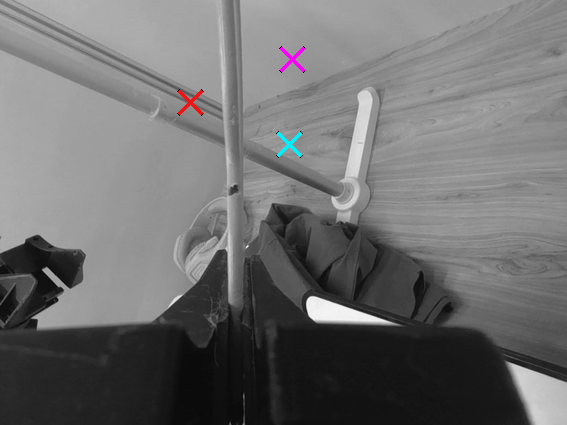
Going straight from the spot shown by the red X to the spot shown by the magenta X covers 36.5 centimeters.
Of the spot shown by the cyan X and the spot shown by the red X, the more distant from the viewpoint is the spot shown by the red X.
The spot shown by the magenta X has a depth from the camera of 75.7 centimeters.
